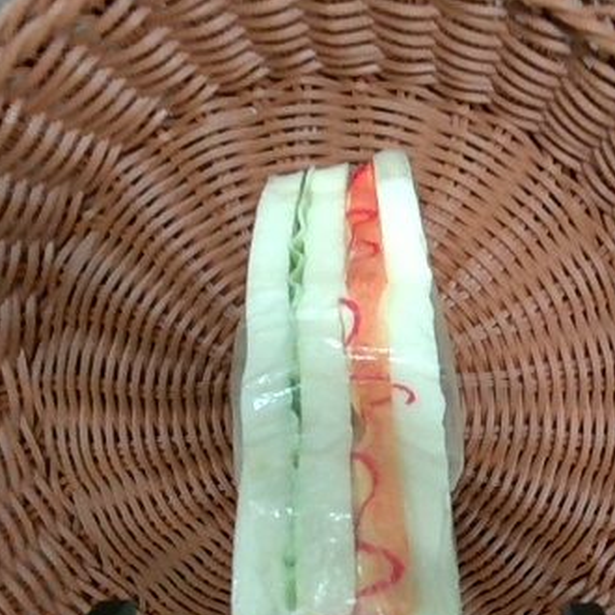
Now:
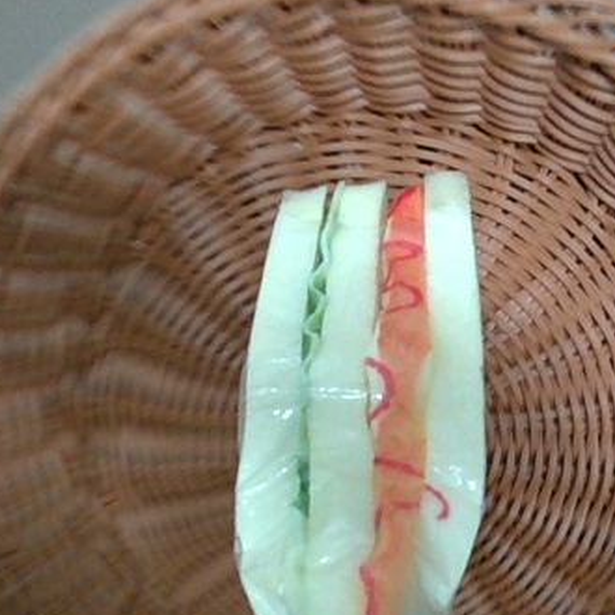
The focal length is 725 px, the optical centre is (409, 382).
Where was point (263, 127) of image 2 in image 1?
[216, 91]
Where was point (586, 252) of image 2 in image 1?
[543, 210]
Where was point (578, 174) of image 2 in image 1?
[534, 133]
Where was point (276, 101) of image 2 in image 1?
[229, 62]
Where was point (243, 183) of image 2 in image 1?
[197, 148]
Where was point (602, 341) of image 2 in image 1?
[563, 298]
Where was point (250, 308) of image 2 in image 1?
[209, 275]
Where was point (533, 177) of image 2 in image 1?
[489, 137]
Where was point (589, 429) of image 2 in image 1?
[554, 386]
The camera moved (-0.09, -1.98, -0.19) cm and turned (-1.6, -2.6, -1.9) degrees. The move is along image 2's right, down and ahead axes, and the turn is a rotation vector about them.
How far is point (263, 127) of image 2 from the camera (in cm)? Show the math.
Same point in image 1: (216, 91)
Lens distortion: small
Corrected for the turn = (216, 91) rotated by (1.6, 2.6, 1.9) degrees = (259, 65)
Shift in y = 65 - 127 = -62 px
Pixels from centre = 65 - 382 = -317 px
Depth = (focal length · move down - pixels from centre · move ahead) / shift = (725 · (-1.98) - (-317) · (-0.19)) / (-62) = (-1435.5 - 60.23) / (-62) = -1495.73 / (-62) = 24.1 cm
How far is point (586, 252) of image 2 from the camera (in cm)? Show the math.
Same point in image 1: (543, 210)
Lens distortion: small
Corrected for the turn = (543, 210) rotated by (1.6, 2.6, 1.9) degrees = (584, 192)
Shift in y = 192 - 252 = -60 px
Pixels from centre = 192 - 382 = -190 px
Depth = (focal length · move down - pixels from centre · move ahead) / shift = (725 · (-1.98) - (-190) · (-0.19)) / (-60) = (-1435.5 - 36.1) / (-60) = -1471.6 / (-60) = 24.5 cm
